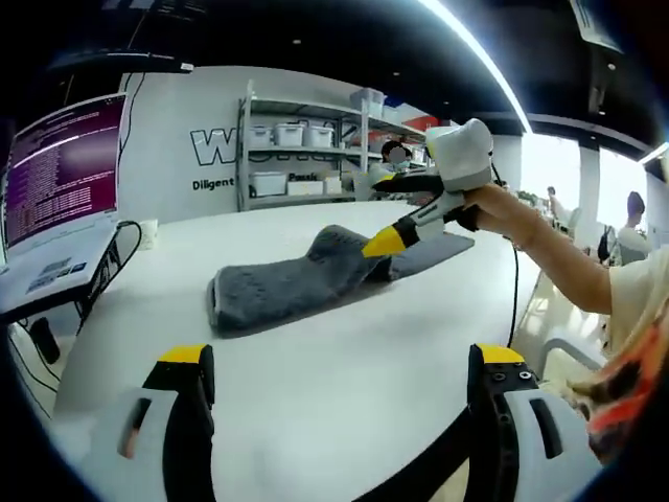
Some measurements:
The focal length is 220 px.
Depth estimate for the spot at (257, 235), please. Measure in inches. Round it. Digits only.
24
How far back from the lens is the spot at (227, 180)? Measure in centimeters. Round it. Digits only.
234
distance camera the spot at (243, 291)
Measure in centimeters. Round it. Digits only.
30
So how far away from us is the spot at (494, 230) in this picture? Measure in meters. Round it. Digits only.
0.23
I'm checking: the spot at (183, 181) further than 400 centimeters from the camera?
no
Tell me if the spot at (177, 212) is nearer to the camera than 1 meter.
no
